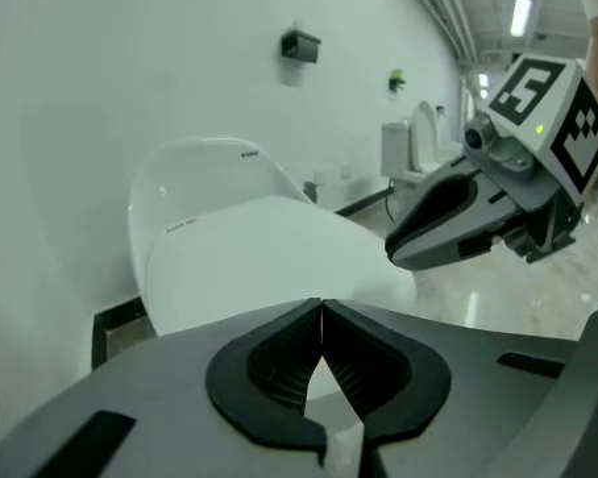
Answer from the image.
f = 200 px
camera depth of the surface at <216, 210> (millimetres) = 449
the surface at <349, 65> camera depth (millimetres) = 955
the surface at <437, 236> depth (millimetres) = 128
the surface at <434, 340> depth from viewpoint (millimetres) = 66
shallower of the surface at <187, 33> and the surface at <362, 90> = surface at <187, 33>
depth reading for the surface at <229, 92> (millimetres) = 656
